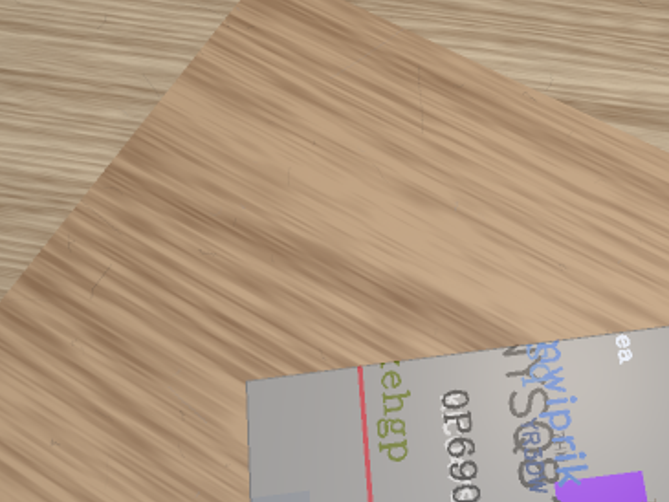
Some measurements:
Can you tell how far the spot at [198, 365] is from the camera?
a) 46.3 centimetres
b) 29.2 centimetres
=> a) 46.3 centimetres
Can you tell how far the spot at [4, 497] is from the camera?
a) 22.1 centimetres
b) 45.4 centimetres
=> b) 45.4 centimetres
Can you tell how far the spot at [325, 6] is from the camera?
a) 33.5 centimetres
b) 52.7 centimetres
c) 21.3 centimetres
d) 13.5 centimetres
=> b) 52.7 centimetres
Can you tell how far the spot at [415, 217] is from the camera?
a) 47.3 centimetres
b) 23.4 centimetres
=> a) 47.3 centimetres
